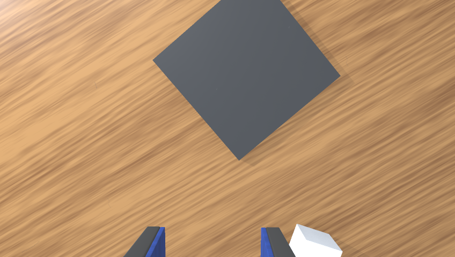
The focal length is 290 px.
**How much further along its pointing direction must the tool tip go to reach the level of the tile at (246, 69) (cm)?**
11.2 centimeters

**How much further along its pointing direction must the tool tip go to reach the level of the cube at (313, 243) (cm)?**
8.9 centimeters

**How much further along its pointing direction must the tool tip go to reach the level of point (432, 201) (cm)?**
12.0 centimeters

